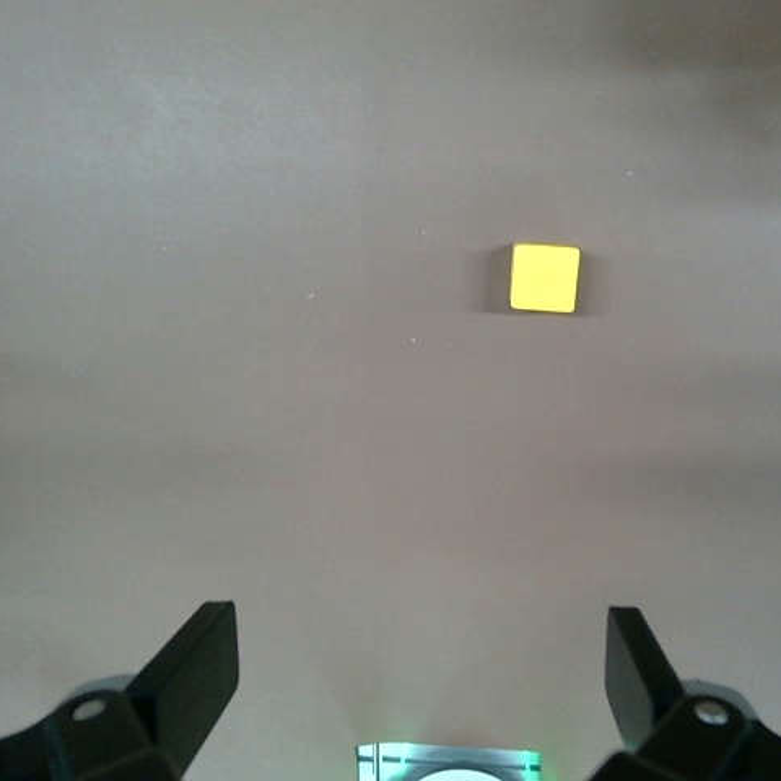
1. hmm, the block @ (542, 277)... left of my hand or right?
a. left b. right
b.
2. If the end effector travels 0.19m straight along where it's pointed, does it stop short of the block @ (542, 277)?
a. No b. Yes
b.
